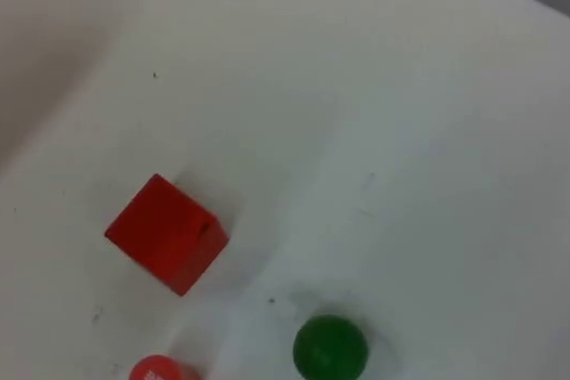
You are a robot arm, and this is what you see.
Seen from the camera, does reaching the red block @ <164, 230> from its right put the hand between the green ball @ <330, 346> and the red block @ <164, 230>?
yes
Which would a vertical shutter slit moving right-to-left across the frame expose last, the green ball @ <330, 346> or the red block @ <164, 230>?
the red block
